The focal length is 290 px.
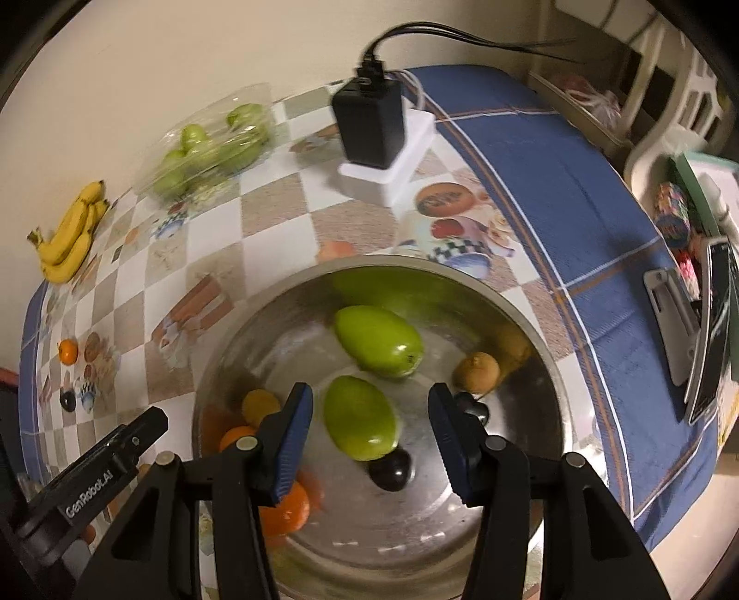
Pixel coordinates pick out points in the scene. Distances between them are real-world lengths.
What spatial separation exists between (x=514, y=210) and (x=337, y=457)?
0.237m

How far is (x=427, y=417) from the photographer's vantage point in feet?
0.556

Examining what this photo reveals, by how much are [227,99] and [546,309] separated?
0.436 m

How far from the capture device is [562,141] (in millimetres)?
231

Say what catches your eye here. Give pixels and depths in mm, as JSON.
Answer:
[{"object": "white block", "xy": [378, 182], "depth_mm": 199}, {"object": "steel bowl", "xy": [511, 415], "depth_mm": 157}, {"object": "brown kiwi", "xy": [475, 371], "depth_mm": 154}]

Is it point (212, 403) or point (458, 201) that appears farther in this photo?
point (458, 201)

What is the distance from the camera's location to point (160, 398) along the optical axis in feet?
0.649

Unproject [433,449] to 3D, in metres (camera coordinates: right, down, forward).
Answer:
(0.041, 0.084, 0.163)

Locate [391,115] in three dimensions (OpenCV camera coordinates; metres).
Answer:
(0.016, -0.139, 0.158)

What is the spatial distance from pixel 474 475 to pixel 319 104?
411 mm

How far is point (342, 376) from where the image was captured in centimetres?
16.9

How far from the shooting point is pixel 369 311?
6.58 inches

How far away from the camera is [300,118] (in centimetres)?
28.9

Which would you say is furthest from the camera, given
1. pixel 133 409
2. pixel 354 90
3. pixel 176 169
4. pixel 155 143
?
pixel 155 143

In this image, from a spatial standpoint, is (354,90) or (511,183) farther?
(511,183)

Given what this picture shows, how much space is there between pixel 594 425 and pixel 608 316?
0.285 ft

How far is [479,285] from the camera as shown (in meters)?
0.158

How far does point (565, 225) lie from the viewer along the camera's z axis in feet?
0.646
